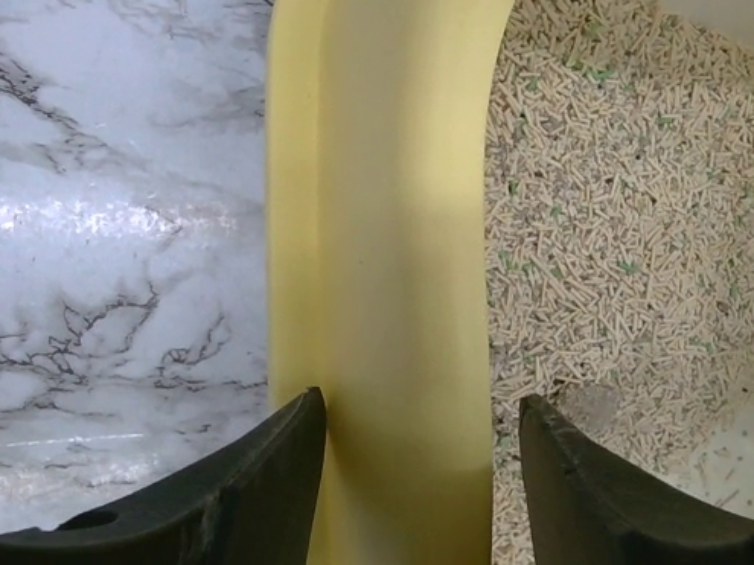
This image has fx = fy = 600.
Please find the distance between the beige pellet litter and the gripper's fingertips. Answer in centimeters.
approx. 16.3 centimeters

